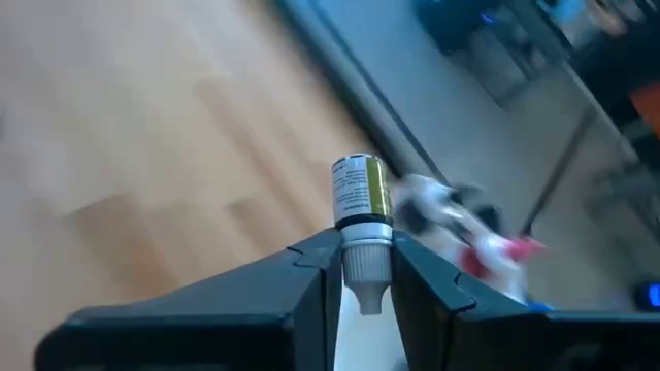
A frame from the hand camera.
Input: Give the sideways, vertical and forward/back distances from the fingertips to the slim dropper bottle at (x=359, y=196).
Output: left 4 mm; up 17 mm; back 1 mm
